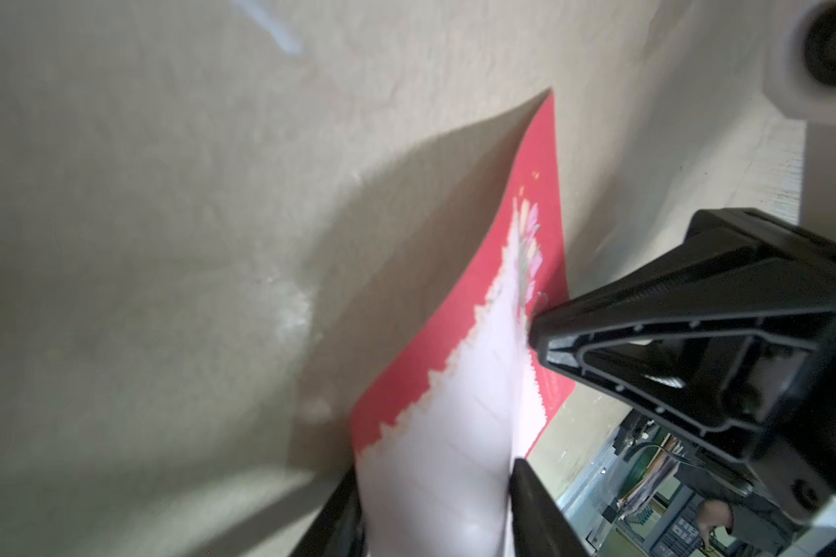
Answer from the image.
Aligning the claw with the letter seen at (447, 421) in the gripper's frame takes 0.2 centimeters to the right and 2.7 centimeters up.
